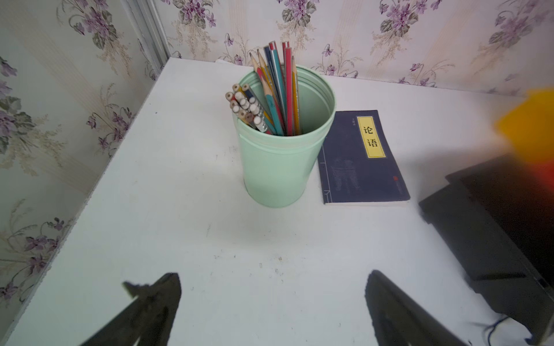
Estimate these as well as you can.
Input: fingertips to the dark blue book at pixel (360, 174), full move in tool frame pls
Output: 14.4 centimetres to the right; 6.3 centimetres down; 22.0 centimetres forward
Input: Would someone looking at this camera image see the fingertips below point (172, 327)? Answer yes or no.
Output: no
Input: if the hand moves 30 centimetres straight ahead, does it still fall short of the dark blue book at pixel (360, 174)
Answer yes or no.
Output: no
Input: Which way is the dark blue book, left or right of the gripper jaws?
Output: right
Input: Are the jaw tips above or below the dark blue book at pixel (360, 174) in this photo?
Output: below
